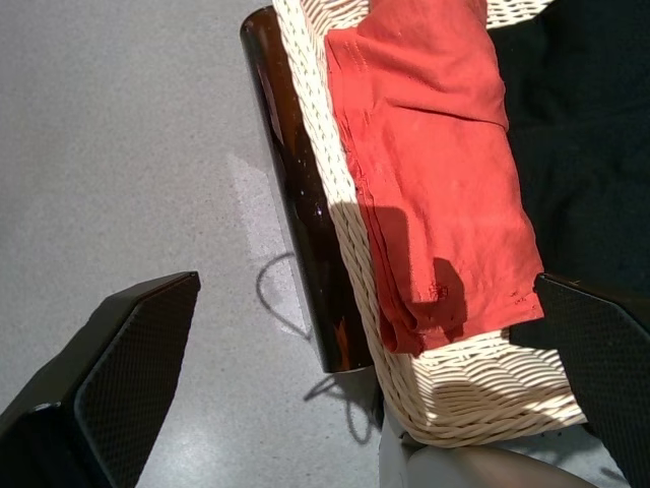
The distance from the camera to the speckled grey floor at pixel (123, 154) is 69.2 centimetres.
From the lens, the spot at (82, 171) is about 69.7 centimetres away.
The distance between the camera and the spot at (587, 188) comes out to 26.2 centimetres.
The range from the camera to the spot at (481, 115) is 25.3 centimetres.
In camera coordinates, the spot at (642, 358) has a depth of 7.1 centimetres.
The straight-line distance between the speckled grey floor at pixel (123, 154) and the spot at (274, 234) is 30.7 centimetres.
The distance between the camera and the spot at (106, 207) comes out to 68.6 centimetres.
